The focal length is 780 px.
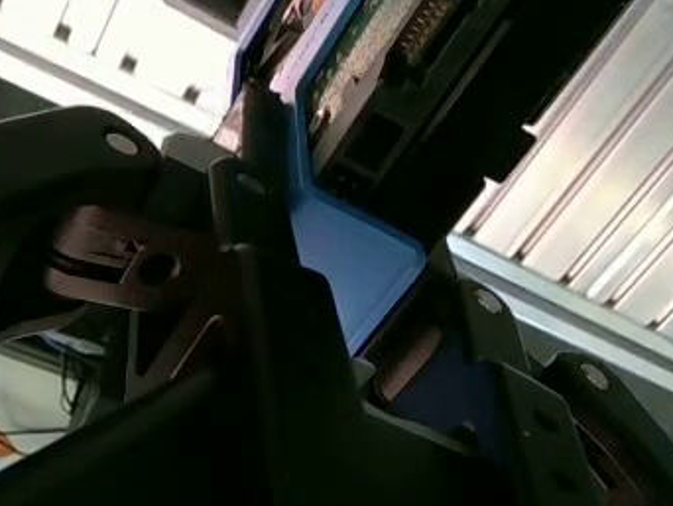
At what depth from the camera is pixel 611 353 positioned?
571 mm

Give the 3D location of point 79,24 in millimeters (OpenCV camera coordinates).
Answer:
(-143, -127, 420)

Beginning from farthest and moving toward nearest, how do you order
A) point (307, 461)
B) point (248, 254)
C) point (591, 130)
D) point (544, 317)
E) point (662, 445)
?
point (544, 317), point (591, 130), point (662, 445), point (248, 254), point (307, 461)

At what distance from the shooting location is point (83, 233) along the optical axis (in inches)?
3.98

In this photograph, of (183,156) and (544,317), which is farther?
(544,317)

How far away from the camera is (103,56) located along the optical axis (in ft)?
1.409

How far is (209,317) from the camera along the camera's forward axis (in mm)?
96

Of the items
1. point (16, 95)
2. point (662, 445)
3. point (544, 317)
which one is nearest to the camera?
point (662, 445)

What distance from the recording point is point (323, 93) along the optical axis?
147 mm

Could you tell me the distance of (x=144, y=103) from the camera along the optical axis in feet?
1.467

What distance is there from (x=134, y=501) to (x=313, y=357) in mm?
26

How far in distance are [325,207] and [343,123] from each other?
15mm

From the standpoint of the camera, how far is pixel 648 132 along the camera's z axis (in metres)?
0.484

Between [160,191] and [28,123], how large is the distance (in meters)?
0.020

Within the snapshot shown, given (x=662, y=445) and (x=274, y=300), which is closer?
(x=274, y=300)

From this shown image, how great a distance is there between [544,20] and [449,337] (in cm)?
4.9

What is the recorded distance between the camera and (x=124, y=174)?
10.1 centimetres

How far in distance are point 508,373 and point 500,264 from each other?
430 millimetres

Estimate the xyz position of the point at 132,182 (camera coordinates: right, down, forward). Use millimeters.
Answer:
(-27, -10, 103)

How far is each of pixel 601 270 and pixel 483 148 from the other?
43.8cm

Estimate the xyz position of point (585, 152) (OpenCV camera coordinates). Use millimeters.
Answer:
(151, -62, 487)

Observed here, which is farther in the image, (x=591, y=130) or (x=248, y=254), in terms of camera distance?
(x=591, y=130)

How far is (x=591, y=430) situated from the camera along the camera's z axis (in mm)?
119
